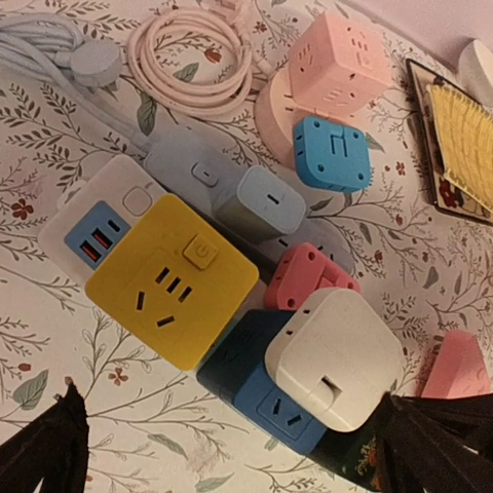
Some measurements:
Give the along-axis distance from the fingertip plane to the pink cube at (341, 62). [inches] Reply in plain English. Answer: Moving straight along its axis, the tool tip reaches the level of the pink cube at (341, 62) after 7.3 in.
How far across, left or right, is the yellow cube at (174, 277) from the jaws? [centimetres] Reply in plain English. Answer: The sideways correction needed to align the end effector with the yellow cube at (174, 277) is 2.5 cm to the left.
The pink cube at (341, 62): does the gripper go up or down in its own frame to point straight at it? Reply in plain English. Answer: In the gripper's frame, the vertical direction toward the pink cube at (341, 62) is up.
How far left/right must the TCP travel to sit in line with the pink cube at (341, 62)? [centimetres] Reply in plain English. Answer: The lateral offset of the pink cube at (341, 62) from the gripper fingertips is 7.6 cm to the right.
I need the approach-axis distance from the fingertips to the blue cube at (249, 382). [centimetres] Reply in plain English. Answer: Depth-wise, along the approach, the blue cube at (249, 382) lies in front of the fingers by 4.8 cm.
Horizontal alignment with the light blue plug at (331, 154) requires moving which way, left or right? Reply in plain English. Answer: To center on the light blue plug at (331, 154), the arm must translate right.
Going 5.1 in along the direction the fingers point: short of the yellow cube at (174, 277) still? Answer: no
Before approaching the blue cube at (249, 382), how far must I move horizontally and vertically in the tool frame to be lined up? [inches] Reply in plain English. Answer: To center the blue cube at (249, 382) on the tool axis, the gripper moves 0.3 in to the right and 1.5 in down.
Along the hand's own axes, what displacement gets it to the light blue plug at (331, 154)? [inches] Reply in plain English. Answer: In gripper coordinates, the offset from the fingertips to the light blue plug at (331, 154) is 2.9 in to the right, 1.5 in up and 7.5 in forward.
